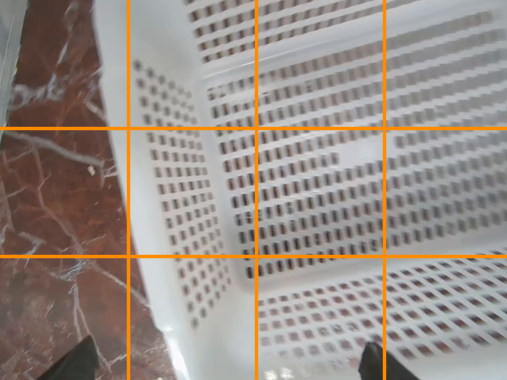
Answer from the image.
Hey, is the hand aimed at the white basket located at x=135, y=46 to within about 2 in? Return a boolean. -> false
